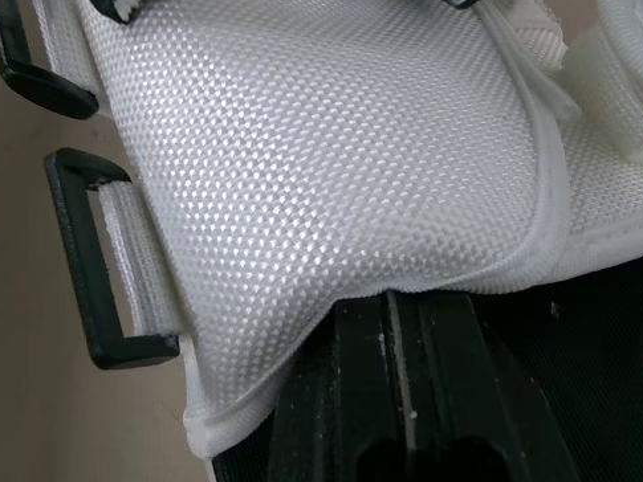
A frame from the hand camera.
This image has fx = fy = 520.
Between the spot at (511,362) and the spot at (349,1), the one lying at greater depth is the spot at (349,1).
Measured in 3D, the distance from the spot at (302,52) to the spot at (511,362) is 2.2 inches.
Along the camera's viewing axis, the spot at (302,52) is 3.3 inches out.
Out of the spot at (501,281) and the spot at (141,469), closest to the camera is the spot at (501,281).
The distance from the camera to the spot at (546,66) is 3.7 inches.
distance from the spot at (203,66) to the spot at (501,281) is roughly 2.2 inches
The spot at (203,66) sits 3.2 inches from the camera.
